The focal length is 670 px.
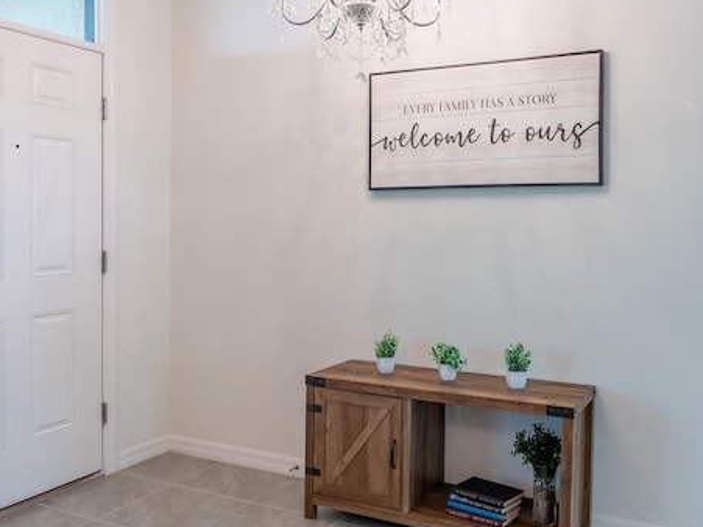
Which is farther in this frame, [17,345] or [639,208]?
[17,345]

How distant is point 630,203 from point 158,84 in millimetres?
2567

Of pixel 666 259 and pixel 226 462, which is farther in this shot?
pixel 226 462

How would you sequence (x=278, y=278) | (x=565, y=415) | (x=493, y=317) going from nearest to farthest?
(x=565, y=415) → (x=493, y=317) → (x=278, y=278)

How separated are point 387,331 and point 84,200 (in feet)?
5.28

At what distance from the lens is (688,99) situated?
8.20 feet

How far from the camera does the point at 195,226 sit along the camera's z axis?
378 cm

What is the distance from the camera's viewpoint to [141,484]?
3.41 metres

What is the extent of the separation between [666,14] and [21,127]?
9.07ft

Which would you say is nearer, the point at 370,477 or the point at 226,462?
the point at 370,477

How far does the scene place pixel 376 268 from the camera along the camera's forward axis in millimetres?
3217

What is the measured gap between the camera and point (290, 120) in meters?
3.43

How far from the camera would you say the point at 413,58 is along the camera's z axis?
308 centimetres

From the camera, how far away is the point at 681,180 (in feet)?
8.29

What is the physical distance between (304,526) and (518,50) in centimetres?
222

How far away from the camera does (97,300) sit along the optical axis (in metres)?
3.47

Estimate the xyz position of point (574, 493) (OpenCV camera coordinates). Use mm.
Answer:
(825, 850, 2468)

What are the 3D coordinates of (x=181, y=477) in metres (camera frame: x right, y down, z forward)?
(-0.85, 1.08, 3.49)

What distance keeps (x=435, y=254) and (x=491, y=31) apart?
1016mm

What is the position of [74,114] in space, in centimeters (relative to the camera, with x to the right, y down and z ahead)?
(-133, -72, 330)

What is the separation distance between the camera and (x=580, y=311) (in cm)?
274

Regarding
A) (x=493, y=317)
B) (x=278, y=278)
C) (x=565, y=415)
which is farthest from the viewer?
(x=278, y=278)

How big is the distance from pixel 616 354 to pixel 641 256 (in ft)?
1.35
